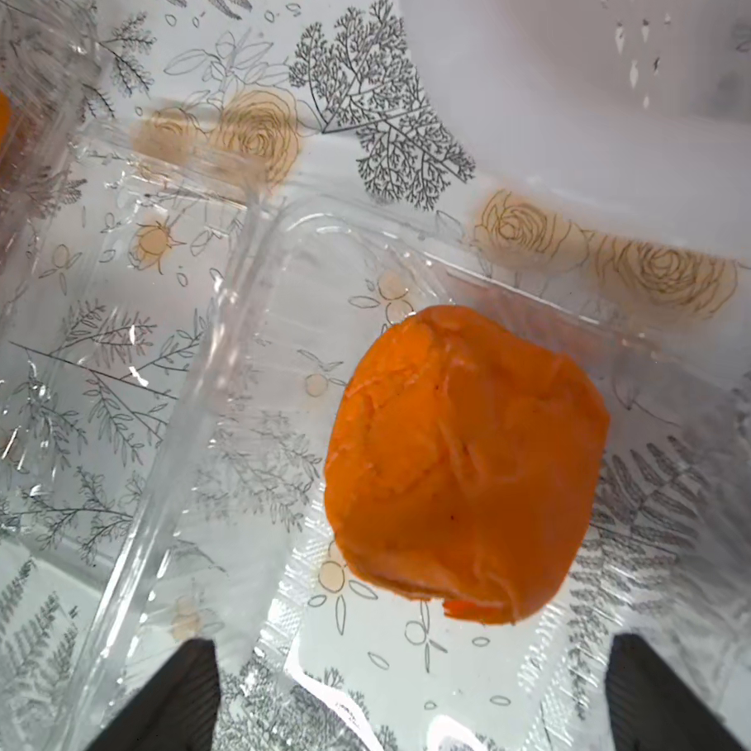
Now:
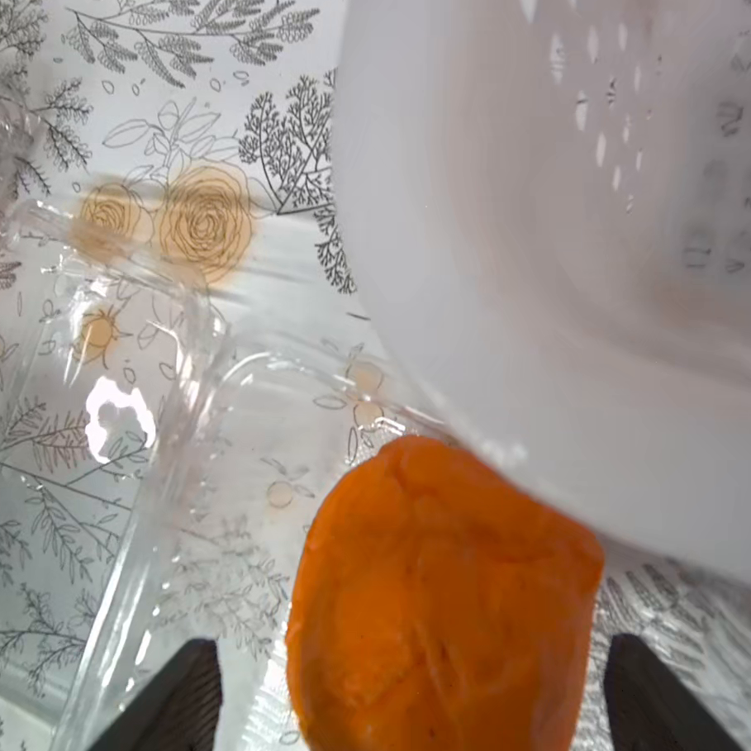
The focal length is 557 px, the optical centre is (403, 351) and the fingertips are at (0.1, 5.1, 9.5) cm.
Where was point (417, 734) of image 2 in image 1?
[440, 518]
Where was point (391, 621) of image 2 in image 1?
[420, 427]
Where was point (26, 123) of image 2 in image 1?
[95, 53]
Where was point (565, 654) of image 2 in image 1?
[571, 473]
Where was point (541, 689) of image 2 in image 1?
[549, 493]
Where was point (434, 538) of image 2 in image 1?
[458, 372]
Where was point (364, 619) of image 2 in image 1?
[397, 429]
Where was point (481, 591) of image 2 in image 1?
[499, 410]
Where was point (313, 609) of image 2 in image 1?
[350, 435]
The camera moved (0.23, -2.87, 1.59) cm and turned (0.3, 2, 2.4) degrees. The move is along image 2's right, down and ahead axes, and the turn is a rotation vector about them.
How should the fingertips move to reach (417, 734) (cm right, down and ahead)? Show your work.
In image 1: (440, 518)
Lens distortion: small
With the camera's turn undone = (440, 518) rotated by (-0.3, -2, -2.4) degrees = (428, 520)
Shift in y = 520 - 734 = -214 px
Pixels from centre = 520 - 351 = 169 px
Depth = (focal length × move down - pixels from centre × move ahead) / shift = (557 × (-2.87) - 169 × 1.59) / (-214) = (-1598.59 - 268.71) / (-214) = -1867.3 / (-214) = 8.7 cm
Right of the camera ≈ 0.2 cm
Down from the camera ≈ 5.6 cm
Offset = (right, down, depth) - fingertips = (0.2, 5.6, 8.7) - (0.1, 5.1, 9.5) = (0.1, 0.5, -0.8) cm
Would closing now pinch that exact spot? yes
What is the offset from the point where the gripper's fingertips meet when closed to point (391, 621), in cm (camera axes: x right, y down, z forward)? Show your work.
In image 1: (420, 427)
Lens distortion: small
With the camera's turn undone = (420, 427) rotated by (-0.3, -2, -2.4) degrees = (404, 430)
Shift in y = 430 - 621 = -191 px
Pixels from centre = 430 - 351 = 79 px
Depth = (focal length × move down - pixels from centre × move ahead) / shift = (557 × (-2.87) - 79 × 1.59) / (-191) = (-1598.59 - 125.61) / (-191) = -1724.2 / (-191) = 9.0 cm
Right of the camera ≈ -0.2 cm
Down from the camera ≈ 4.1 cm
Offset = (right, down, depth) - fingertips = (-0.2, 4.1, 9.0) - (0.1, 5.1, 9.5) = (-0.3, -1.0, -0.5) cm
Would closing now pinch that exact spot? maybe
